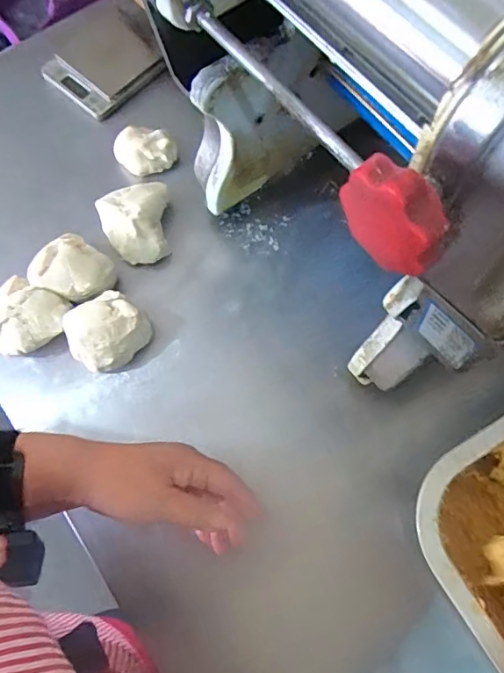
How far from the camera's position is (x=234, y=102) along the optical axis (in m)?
0.412

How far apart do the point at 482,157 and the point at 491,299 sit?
73 mm

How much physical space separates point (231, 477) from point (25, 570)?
15.3 centimetres

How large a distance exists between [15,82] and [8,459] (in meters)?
0.491

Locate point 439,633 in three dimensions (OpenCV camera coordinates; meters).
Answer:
(0.149, 0.235, 0.416)

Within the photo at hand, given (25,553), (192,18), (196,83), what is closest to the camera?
(192,18)

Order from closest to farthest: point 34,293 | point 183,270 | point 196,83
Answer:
point 196,83, point 34,293, point 183,270

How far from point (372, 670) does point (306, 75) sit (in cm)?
49.4

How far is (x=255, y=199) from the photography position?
1.878 feet

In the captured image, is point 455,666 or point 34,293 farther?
point 34,293

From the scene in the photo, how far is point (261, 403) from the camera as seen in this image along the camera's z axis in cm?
53.1

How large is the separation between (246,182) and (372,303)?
17.1 centimetres

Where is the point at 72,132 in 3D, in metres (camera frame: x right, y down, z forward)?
(-0.212, -0.241, 0.619)

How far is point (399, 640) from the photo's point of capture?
16.56 inches

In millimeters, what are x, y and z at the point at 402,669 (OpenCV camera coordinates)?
(118, 260, 412)

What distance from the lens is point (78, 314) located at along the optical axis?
488 millimetres

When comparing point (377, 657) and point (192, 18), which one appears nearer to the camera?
point (192, 18)

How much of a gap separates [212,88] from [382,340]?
0.232 meters

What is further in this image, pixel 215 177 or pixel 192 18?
pixel 215 177

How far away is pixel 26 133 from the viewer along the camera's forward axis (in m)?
0.633

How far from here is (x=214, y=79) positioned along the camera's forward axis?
15.18 inches

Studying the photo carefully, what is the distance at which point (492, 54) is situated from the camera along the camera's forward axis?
6.57 inches

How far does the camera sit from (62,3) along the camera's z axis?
67.8 centimetres
